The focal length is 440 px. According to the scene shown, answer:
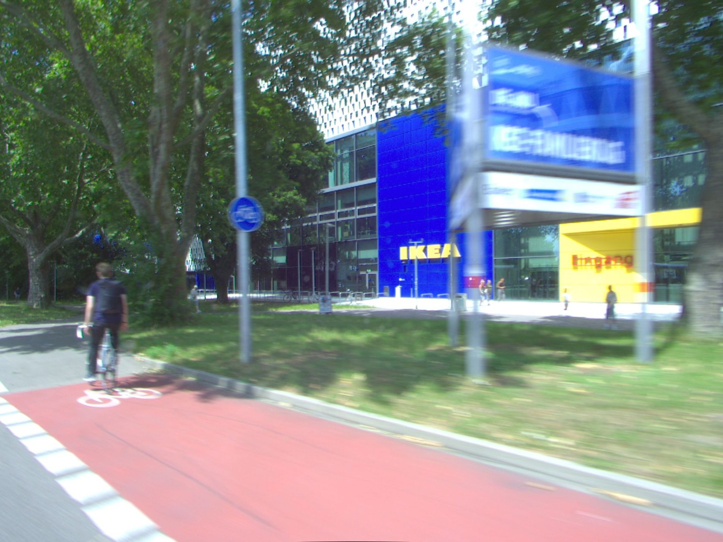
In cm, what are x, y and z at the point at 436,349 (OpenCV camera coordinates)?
(147, 149, 872)

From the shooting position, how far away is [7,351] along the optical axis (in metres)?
9.92

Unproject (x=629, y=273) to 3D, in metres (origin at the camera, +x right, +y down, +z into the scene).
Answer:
(16.25, 0.15, 27.34)

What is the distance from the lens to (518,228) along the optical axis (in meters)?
8.31

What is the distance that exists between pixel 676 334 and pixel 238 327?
11061 millimetres

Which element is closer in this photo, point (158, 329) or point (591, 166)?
point (591, 166)

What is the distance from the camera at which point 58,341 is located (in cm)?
1137

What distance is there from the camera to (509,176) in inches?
259

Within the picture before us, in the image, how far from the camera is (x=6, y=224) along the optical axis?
1111 inches

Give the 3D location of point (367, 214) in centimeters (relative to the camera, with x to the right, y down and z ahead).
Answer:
(53, -498, 4099)

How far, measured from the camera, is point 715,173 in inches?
375

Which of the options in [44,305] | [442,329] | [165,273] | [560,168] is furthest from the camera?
[44,305]

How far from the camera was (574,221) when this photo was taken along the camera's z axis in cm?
770

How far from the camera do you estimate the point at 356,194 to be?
4188 centimetres

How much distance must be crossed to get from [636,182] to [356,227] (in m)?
35.3

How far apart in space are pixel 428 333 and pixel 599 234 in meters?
21.7

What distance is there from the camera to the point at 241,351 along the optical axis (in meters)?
8.68

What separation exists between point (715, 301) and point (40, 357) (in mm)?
14134

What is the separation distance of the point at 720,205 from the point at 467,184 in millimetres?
6800

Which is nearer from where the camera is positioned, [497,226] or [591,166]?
[591,166]

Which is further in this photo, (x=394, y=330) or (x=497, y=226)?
(x=394, y=330)

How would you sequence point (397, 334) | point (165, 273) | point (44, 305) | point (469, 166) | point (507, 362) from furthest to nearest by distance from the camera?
1. point (44, 305)
2. point (165, 273)
3. point (397, 334)
4. point (507, 362)
5. point (469, 166)

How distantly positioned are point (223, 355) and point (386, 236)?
31.5m
